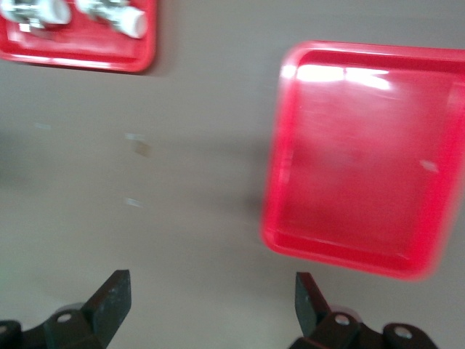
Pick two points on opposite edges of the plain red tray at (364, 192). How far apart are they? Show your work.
Actual span ≈ 33.1 cm
Edge pixels: (354, 267), (381, 46)
Span in the image = √((381 - 354)² + (267 - 46)²) = 223 px
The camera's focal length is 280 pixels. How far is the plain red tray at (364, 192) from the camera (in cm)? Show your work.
Depth = focal length × actual span / span in the image = 280 × 33.1 / 223 = 41.6 cm
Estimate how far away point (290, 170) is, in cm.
46.7
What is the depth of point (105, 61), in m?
0.48
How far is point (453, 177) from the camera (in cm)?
39.4
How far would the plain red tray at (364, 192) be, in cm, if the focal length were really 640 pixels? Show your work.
Depth = focal length × actual span / span in the image = 640 × 33.1 / 223 = 95.0 cm
